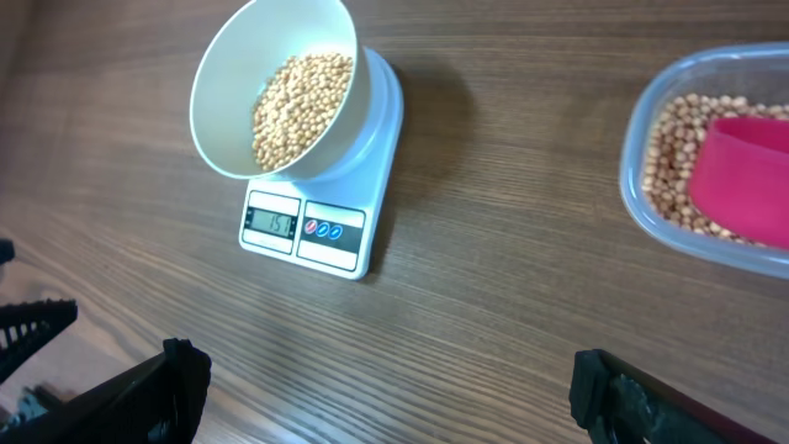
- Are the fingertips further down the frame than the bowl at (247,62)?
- Yes.
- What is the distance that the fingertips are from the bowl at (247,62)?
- 363mm.
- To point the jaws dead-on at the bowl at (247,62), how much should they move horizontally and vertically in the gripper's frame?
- 138mm to the left, then 52mm up.
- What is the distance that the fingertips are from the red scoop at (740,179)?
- 202mm.
